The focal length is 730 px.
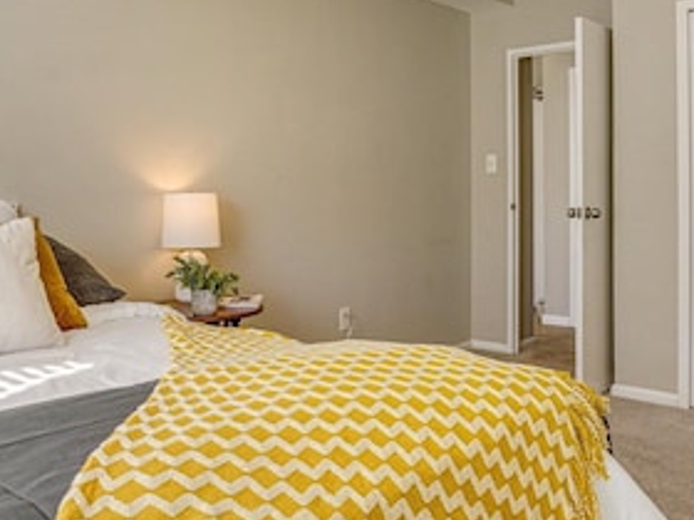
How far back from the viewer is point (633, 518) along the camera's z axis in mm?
1490

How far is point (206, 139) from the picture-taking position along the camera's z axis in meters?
3.35

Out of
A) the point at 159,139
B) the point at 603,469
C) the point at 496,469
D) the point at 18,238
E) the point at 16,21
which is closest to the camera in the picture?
the point at 496,469

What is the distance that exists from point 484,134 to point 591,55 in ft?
4.07

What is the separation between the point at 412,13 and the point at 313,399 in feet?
12.8

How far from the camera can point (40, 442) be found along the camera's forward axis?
1.06 m

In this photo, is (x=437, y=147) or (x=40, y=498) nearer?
(x=40, y=498)

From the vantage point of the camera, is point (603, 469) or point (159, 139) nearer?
point (603, 469)

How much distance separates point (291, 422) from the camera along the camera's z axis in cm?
105

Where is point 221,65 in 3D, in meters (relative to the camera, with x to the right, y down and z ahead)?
(-0.61, -0.94, 3.40)

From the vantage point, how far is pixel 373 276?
4.35 m

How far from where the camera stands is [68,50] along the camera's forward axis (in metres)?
2.78

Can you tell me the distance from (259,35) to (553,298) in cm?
374

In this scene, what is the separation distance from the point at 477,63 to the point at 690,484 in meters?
3.05

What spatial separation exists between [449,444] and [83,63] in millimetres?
2365

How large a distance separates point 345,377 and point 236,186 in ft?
7.92

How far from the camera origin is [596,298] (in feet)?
13.1

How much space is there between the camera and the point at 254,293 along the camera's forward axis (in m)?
3.65

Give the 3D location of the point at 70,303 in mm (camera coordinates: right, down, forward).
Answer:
(-830, 126, 2132)

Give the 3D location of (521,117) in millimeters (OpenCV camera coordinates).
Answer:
(1193, -999, 5058)

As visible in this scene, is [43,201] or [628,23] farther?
[628,23]

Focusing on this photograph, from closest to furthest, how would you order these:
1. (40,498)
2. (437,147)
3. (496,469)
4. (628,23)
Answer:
(40,498)
(496,469)
(628,23)
(437,147)

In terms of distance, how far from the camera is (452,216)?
4.96 m
